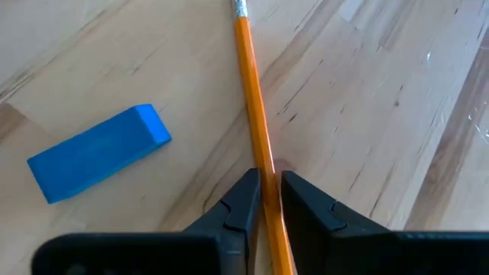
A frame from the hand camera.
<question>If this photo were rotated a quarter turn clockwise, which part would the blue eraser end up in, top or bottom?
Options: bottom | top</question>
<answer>top</answer>
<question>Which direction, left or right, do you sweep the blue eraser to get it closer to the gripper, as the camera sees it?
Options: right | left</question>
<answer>right</answer>
